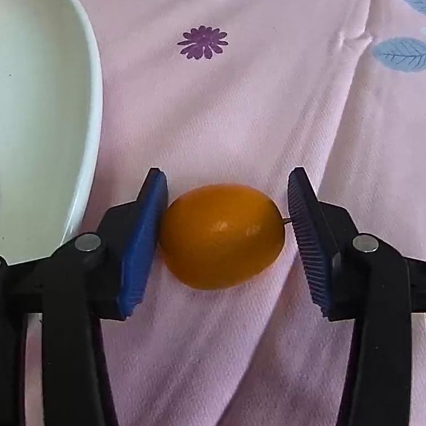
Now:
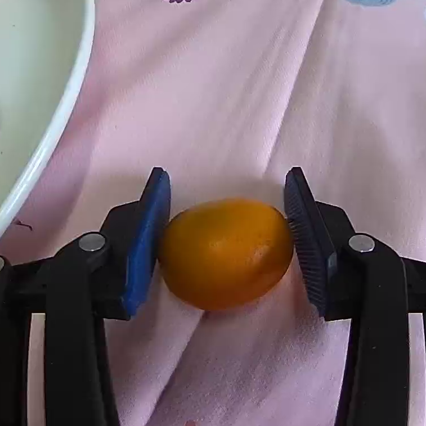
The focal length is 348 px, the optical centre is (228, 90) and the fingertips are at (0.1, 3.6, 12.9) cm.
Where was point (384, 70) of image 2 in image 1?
[421, 155]
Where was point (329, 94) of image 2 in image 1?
[363, 184]
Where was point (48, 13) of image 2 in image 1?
[47, 62]
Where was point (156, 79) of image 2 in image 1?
[174, 161]
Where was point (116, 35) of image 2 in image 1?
[127, 98]
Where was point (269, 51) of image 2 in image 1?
[299, 130]
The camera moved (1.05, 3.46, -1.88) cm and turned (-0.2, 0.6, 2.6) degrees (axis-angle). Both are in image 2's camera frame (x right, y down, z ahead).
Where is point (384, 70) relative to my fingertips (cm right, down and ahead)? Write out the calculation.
In image 1: (421, 155)
Lens distortion: too large to triangulate
Depth by eye ~ 15.7 cm
Right of the camera ~ 7.6 cm
Down from the camera ~ -1.0 cm
Offset = (right, down, depth) - fingertips = (7.6, -1.0, 15.7) - (0.1, 3.6, 12.9) = (7.5, -4.6, 2.8) cm
If I closed now, would that point be between the fingertips? no
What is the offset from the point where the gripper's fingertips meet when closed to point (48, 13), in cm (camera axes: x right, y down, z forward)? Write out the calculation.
In image 1: (47, 62)
Lens distortion: too large to triangulate
Depth by eye ~ 15.9 cm
Right of the camera ~ -9.3 cm
Down from the camera ~ -4.0 cm
Offset = (right, down, depth) - fingertips = (-9.3, -4.0, 15.9) - (0.1, 3.6, 12.9) = (-9.4, -7.6, 3.0) cm
If I closed now, would that point be between the fingertips? no
